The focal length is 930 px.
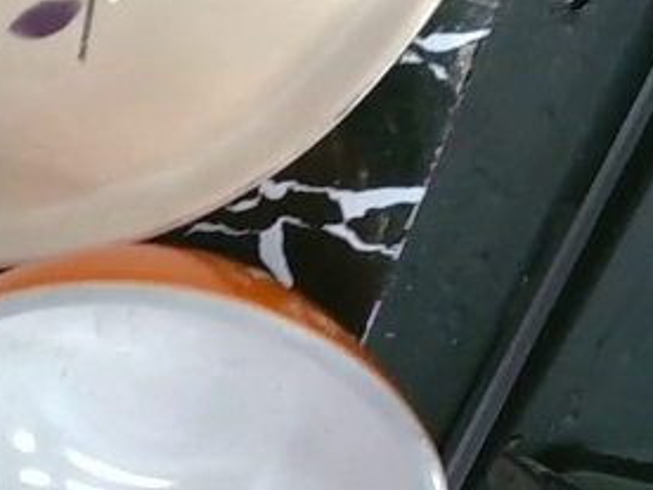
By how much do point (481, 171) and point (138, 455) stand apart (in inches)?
3.99

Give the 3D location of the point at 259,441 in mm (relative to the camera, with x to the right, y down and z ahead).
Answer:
(-16, 46, 213)

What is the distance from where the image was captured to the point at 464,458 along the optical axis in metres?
0.241

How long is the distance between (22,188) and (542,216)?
0.364 feet

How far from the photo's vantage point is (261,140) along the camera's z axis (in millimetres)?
176

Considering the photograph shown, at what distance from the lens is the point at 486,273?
21.4 cm

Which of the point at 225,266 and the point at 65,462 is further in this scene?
the point at 65,462

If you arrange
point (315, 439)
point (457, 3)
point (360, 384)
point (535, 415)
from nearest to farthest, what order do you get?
point (360, 384)
point (457, 3)
point (315, 439)
point (535, 415)

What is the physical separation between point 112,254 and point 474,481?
12.9cm

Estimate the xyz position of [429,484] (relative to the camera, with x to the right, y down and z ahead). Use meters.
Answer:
(0.018, 0.042, 0.162)

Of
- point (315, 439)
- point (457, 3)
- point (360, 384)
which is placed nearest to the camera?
point (360, 384)

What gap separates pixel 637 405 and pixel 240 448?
0.318 ft

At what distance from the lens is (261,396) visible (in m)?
0.208

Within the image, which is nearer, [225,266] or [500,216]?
[225,266]

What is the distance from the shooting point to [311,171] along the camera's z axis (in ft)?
0.637

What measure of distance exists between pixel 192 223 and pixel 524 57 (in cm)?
7.5

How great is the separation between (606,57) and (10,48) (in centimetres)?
11.5

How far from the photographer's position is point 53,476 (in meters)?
0.205

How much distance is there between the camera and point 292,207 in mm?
198

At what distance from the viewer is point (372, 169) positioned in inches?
7.66

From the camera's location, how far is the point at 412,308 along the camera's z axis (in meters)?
0.217

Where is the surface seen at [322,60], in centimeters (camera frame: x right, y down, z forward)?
(-0.1, -3.3, 17.1)

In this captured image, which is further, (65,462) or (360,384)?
(65,462)
